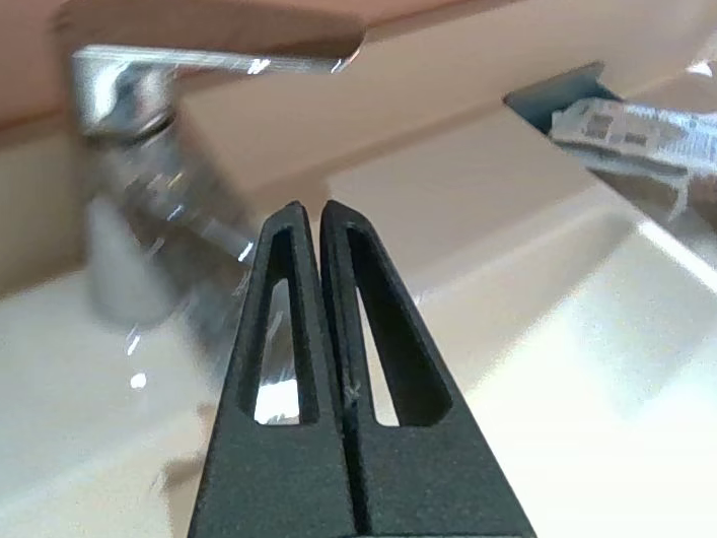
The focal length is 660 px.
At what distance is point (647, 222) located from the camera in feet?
1.385

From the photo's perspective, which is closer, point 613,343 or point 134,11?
point 134,11

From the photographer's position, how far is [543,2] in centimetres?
42.8

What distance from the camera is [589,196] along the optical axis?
430 mm

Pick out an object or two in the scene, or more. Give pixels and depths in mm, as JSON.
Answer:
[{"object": "faucet", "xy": [127, 99], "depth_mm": 230}]

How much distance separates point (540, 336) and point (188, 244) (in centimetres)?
28.2

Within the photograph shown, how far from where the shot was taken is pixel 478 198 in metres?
0.418

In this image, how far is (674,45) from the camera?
1.886ft

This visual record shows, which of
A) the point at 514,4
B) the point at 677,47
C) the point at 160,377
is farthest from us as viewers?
the point at 677,47

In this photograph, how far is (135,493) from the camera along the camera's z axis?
30.9 centimetres

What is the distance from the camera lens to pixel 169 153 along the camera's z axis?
0.816 ft

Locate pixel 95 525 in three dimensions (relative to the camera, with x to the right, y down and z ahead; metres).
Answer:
(-0.126, 0.124, 0.302)

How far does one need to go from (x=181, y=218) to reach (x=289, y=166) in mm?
175

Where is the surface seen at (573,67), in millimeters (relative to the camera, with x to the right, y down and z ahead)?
(153, -146, 502)

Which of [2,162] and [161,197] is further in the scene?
[2,162]

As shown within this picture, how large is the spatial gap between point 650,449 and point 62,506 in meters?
0.330

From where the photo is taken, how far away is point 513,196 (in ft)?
1.383
